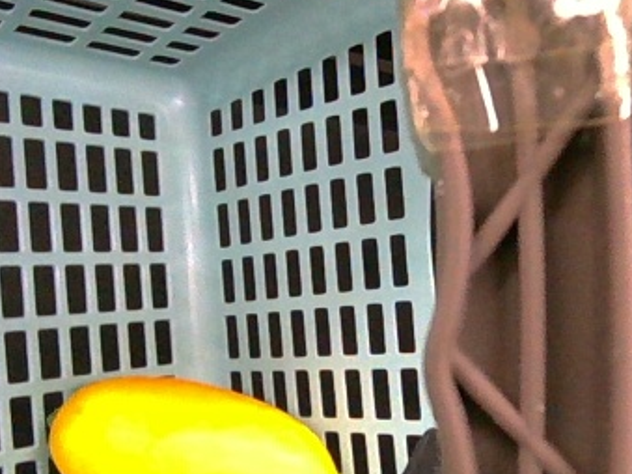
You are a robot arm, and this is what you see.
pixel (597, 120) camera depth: 63mm
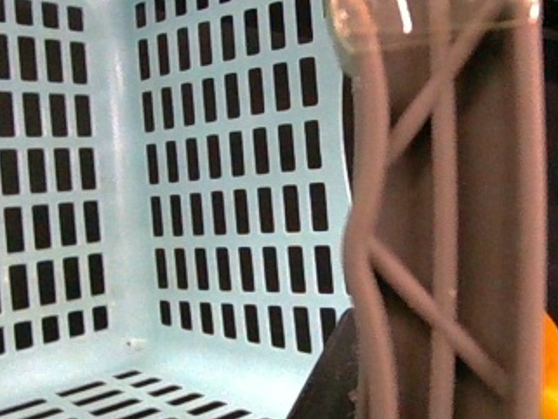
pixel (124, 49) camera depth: 353mm
